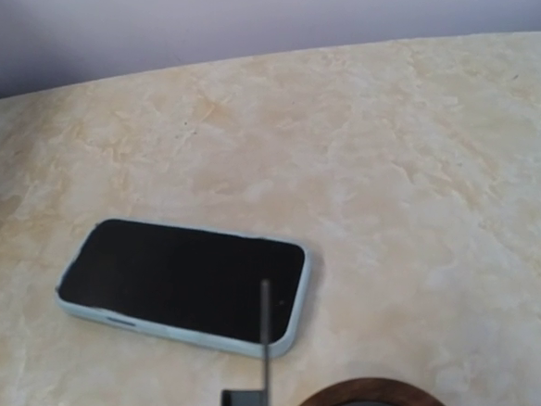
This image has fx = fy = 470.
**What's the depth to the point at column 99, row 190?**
About 0.35 m from the camera.

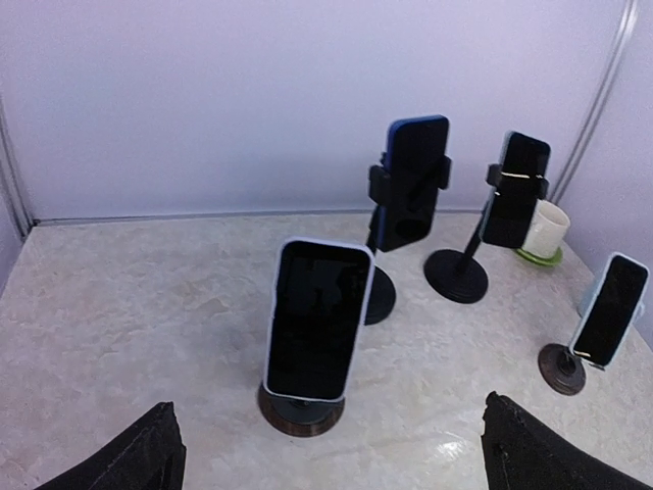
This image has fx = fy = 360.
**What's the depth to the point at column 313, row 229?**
About 0.60 m from the camera.

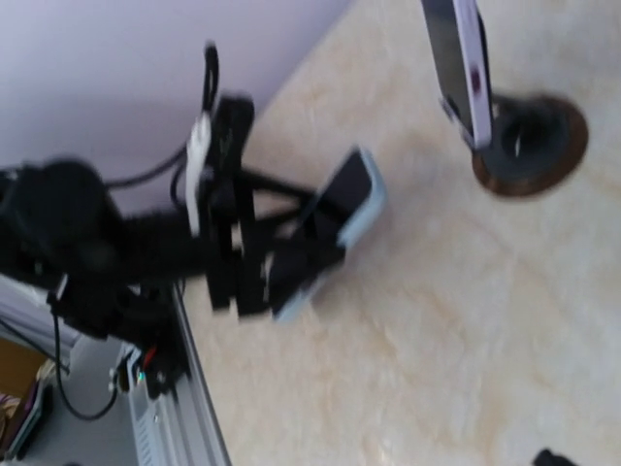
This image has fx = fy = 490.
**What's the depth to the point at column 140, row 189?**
About 0.75 m from the camera.

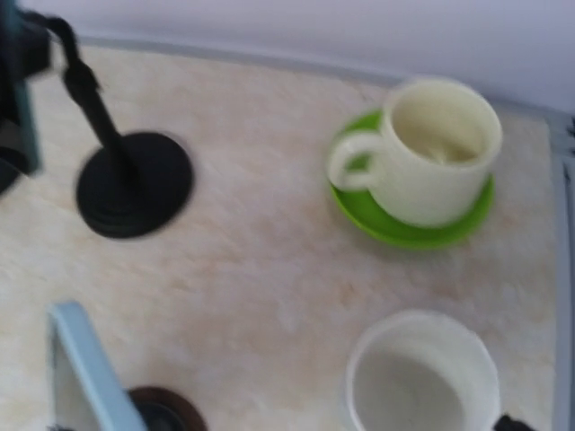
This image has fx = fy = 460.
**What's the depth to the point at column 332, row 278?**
About 0.37 m from the camera.

